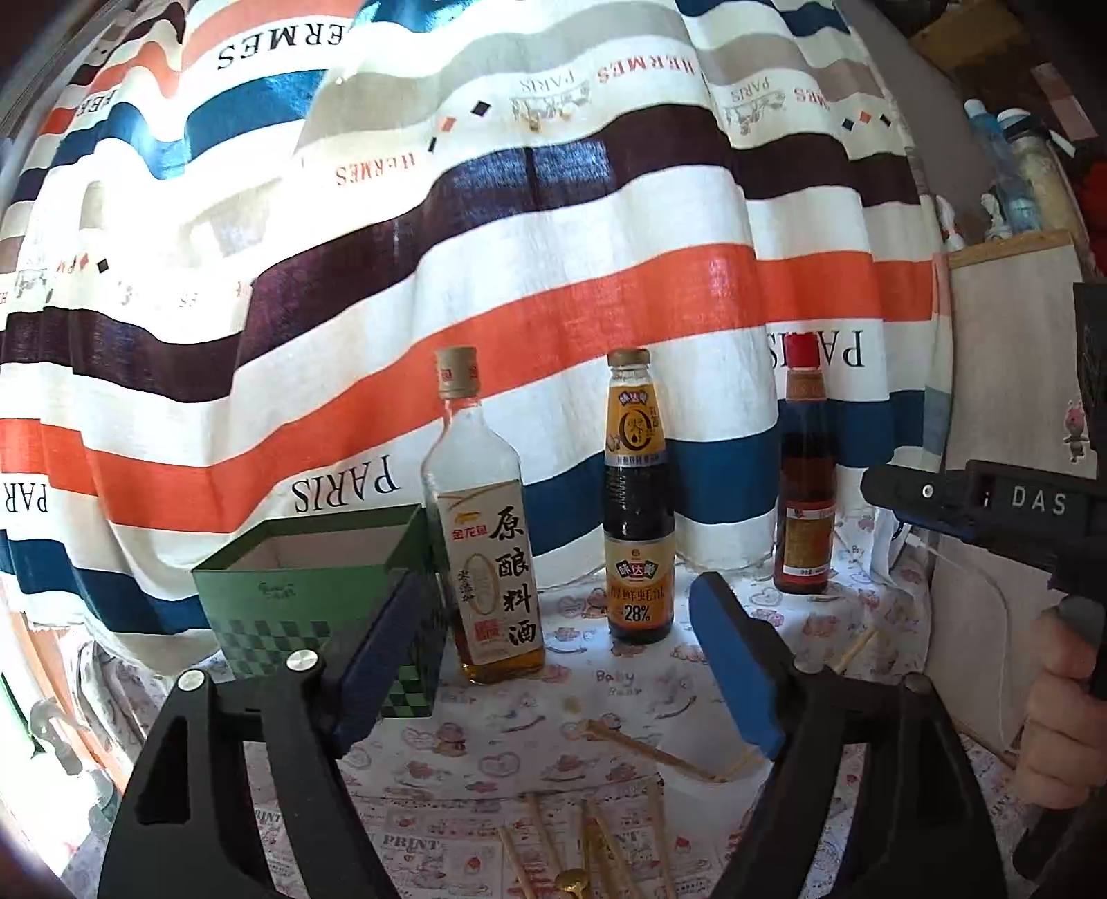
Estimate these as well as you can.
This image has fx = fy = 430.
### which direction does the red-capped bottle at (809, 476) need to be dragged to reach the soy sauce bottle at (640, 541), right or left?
left

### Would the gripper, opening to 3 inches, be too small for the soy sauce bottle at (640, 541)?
no

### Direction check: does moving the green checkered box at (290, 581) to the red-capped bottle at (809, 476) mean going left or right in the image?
right

